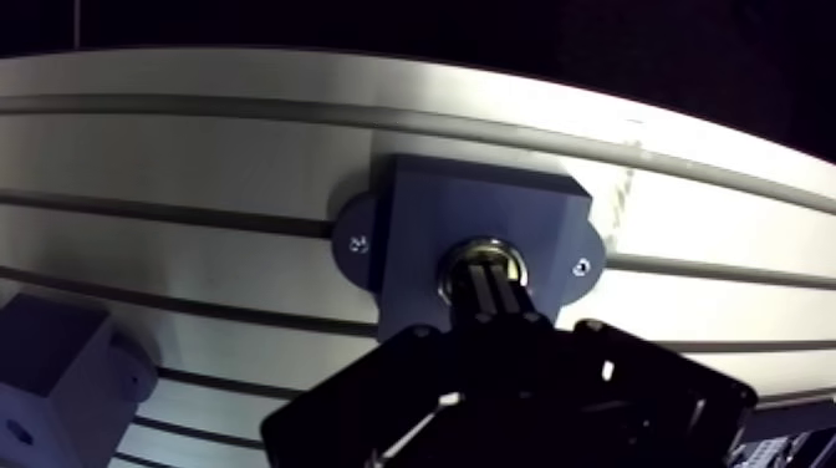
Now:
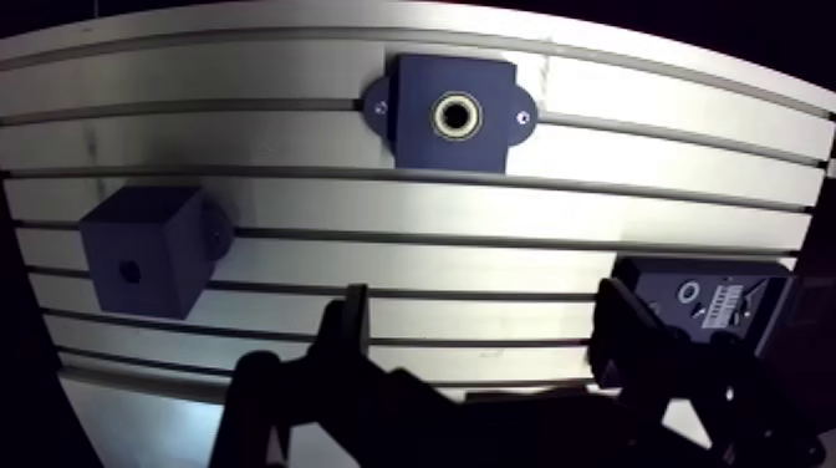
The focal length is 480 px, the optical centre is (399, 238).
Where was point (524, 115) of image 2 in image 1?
[583, 263]
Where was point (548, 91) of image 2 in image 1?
[622, 221]
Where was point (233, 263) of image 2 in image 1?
[159, 403]
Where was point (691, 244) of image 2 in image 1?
hidden
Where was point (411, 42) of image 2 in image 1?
[415, 135]
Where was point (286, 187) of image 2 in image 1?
[221, 330]
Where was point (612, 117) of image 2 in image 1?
[701, 259]
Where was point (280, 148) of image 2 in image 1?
[209, 279]
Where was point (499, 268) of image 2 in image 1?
hidden
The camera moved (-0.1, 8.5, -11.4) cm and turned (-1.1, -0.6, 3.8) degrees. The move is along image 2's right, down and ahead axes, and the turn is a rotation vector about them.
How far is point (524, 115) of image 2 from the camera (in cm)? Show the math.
Same point in image 1: (583, 263)
Lens distortion: too large to triangulate
Depth by eye ≈ 31.1 cm
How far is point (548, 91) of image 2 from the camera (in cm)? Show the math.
Same point in image 1: (622, 221)
Lens distortion: too large to triangulate
Depth by eye ≈ 31.3 cm
